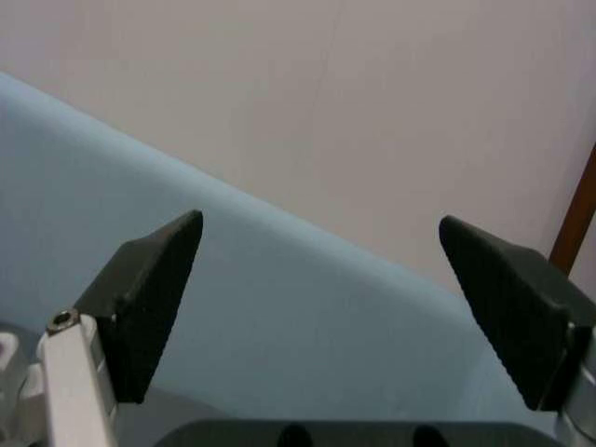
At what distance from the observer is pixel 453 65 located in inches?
30.25

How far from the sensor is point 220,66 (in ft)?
2.34

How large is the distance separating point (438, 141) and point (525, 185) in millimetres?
274

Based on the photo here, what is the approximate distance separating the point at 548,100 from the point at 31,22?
4.192ft

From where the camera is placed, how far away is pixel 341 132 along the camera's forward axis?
756mm

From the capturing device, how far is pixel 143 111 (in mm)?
705

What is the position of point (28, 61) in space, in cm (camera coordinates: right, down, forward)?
(-60.3, -27.5, 67.1)

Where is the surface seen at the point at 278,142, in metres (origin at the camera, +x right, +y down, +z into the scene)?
(-0.042, -0.153, 0.742)

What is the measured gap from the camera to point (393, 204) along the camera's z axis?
30.90 inches

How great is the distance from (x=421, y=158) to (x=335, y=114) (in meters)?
0.24

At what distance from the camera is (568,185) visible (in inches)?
32.87

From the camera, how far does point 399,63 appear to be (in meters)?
0.76

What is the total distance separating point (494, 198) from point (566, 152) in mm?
227

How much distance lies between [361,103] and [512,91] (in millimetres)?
412

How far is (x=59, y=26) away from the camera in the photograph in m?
0.67

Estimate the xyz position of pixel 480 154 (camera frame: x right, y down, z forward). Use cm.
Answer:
(49.2, -14.2, 79.7)

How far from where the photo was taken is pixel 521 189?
818 mm

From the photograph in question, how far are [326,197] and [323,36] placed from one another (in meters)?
0.29
